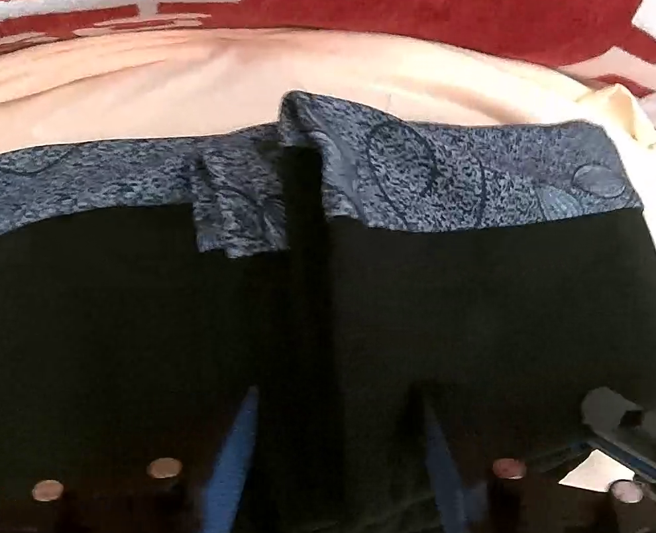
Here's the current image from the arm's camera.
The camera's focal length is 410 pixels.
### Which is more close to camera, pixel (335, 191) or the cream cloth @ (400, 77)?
pixel (335, 191)

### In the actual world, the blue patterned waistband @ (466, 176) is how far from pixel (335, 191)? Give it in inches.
2.4

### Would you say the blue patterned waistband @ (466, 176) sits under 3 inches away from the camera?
No

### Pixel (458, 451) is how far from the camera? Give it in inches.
3.3

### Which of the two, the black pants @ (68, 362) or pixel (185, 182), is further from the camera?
pixel (185, 182)

